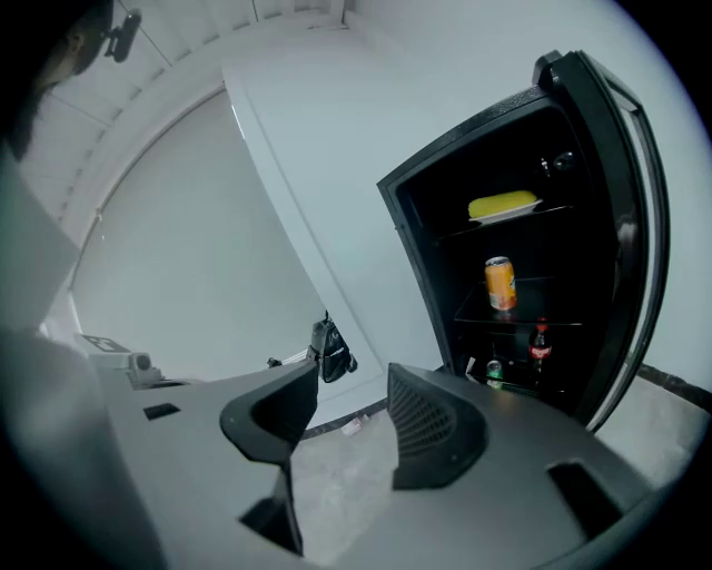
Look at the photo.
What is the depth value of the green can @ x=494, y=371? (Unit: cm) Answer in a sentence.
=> From the lens, the green can @ x=494, y=371 is about 46.9 centimeters away.
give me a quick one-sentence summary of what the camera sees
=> A fisheye view past a gripper's two dark fingers shows an open black mini fridge with a yellow item on a plate, drink cans and a bottle, in a room with pale walls.
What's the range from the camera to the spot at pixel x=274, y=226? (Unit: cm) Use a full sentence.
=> The camera's distance to the spot at pixel x=274, y=226 comes out to 85.8 centimeters.
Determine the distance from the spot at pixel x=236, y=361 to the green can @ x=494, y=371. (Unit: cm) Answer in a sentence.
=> The actual distance between the spot at pixel x=236, y=361 and the green can @ x=494, y=371 is close to 138.6 centimeters.
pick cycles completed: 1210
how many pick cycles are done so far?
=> 1210 pick cycles
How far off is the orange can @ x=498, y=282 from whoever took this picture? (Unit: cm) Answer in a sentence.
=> Looking through the camera, the orange can @ x=498, y=282 is about 30.9 centimeters away.
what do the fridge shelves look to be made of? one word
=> Glass
